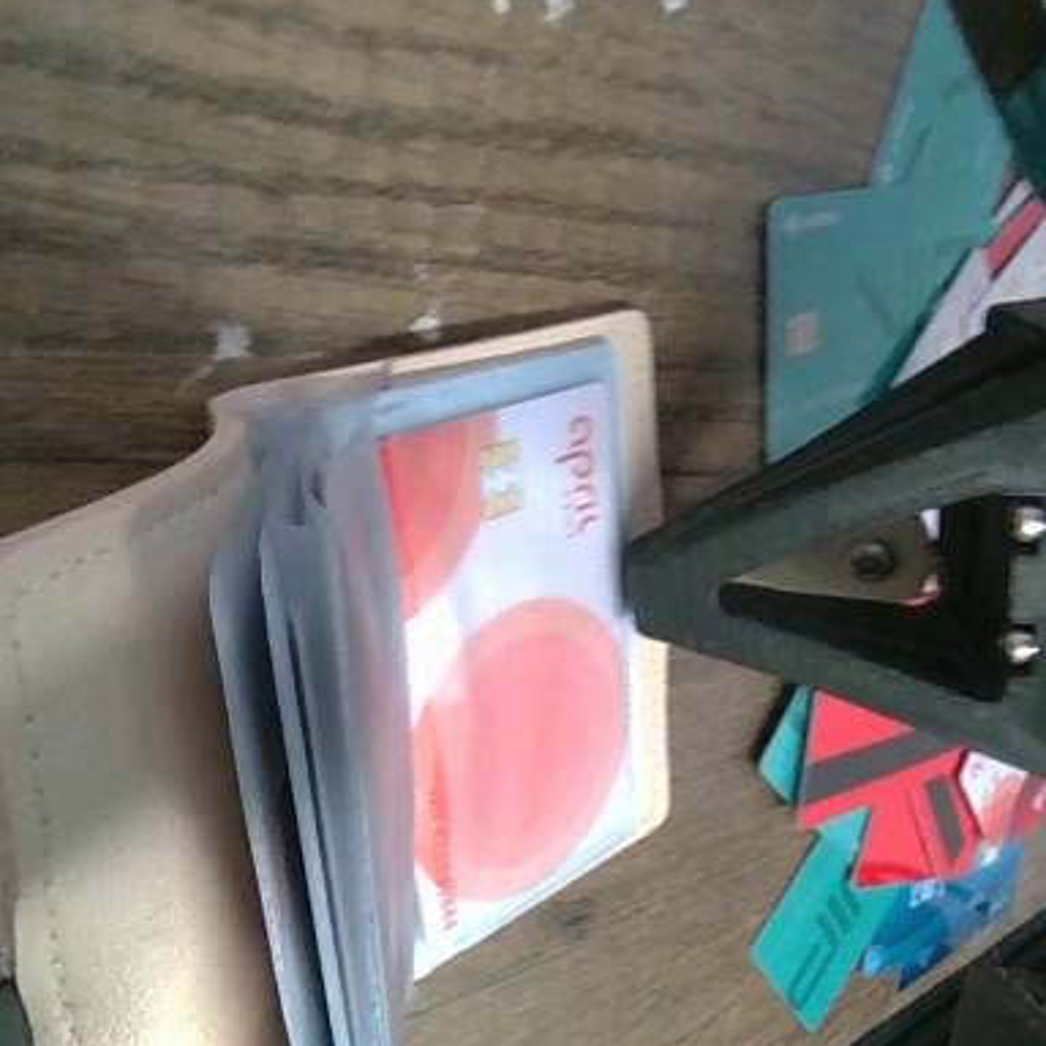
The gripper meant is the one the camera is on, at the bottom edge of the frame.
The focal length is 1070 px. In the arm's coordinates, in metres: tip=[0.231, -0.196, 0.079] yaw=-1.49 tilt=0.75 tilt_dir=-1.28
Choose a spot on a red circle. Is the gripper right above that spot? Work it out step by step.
Red circle: at (518, 736)
Spot straight below the gripper: (341, 931)
Gap right in the picture: about 0.063 m
Gap up in the picture: about -0.007 m, after correcting for the viewing angle (in raw pixels, the point is above the landing spot)
Picture right, in the arm's axes = (cos(yaw), sin(yaw)) = (cos(-1.49), sin(-1.49)) = (0.081, -0.997)
Picture up, in the arm's axes = (-sin(yaw), cos(yaw)) = (0.997, 0.081)
Move = gap right * picture right + gap up * picture up = 0.063 * (0.081, -0.997) + (-0.007) * (0.997, 0.081) = (-0.002, -0.063) m
New position = tip + move = (0.231, -0.196) + (-0.002, -0.063) = (0.229, -0.259) m
Distance to move = sqrt((-0.002)^2 + (-0.063)^2) = 0.063 m
Lined up (within 0.02 m)? 0.063 >= 0.02, so no
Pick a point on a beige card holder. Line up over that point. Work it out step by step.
Beige card holder: at (132, 938)
Spot straight below the gripper: (341, 931)
Gap right in the picture: about -0.020 m
Gap up in the picture: about 0.004 m
Picture right, in the arm's axes = (cos(yaw), sin(yaw)) = (cos(-1.49), sin(-1.49)) = (0.081, -0.997)
Picture up, in the arm's axes = (-sin(yaw), cos(yaw)) = (0.997, 0.081)
Move = gap right * picture right + gap up * picture up = -0.020 * (0.081, -0.997) + 0.004 * (0.997, 0.081) = (0.002, 0.020) m
New position = tip + move = (0.231, -0.196) + (0.002, 0.020) = (0.233, -0.176) m
Distance to move = sqrt(0.002^2 + 0.020^2) = 0.02010 m
Lined up to begin with (within 0.02 m)? 0.02010 >= 0.02, so no
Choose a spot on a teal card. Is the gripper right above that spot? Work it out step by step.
Teal card: at (815, 938)
Spot straight below the gripper: (341, 931)
Gap right in the picture: about 0.182 m
Gap up in the picture: about -0.101 m
Picture right, in the arm's axes = (cos(yaw), sin(yaw)) = (cos(-1.49), sin(-1.49)) = (0.081, -0.997)
Picture up, in the arm's axes = (-sin(yaw), cos(yaw)) = (0.997, 0.081)
Move = gap right * picture right + gap up * picture up = 0.182 * (0.081, -0.997) + (-0.101) * (0.997, 0.081) = (-0.086, -0.190) m
New position = tip + move = (0.231, -0.196) + (-0.086, -0.190) = (0.145, -0.386) m
Distance to move = sqrt((-0.086)^2 + (-0.190)^2) = 0.209 m
Lined up (within 0.02 m)? 0.209 >= 0.02, so no
